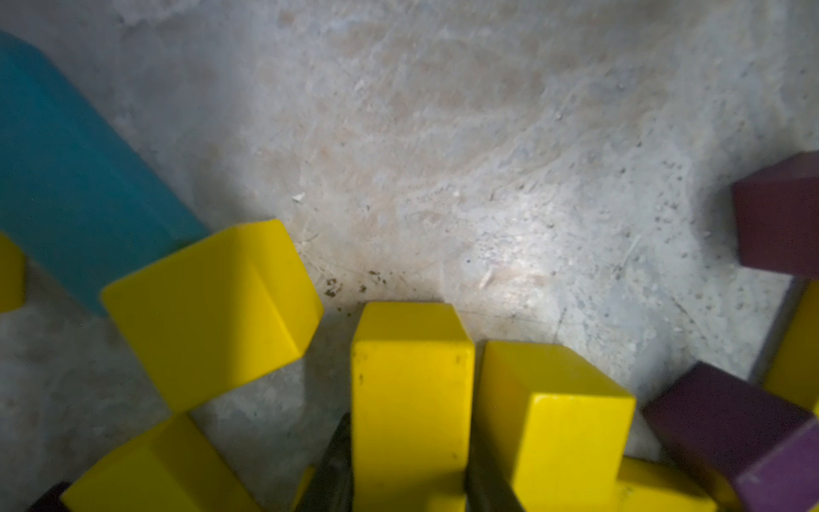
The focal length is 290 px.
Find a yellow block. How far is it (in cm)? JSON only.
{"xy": [412, 377], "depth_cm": 6.5}
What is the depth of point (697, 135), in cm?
9.2
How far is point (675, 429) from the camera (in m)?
0.097
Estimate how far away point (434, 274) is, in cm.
9.3
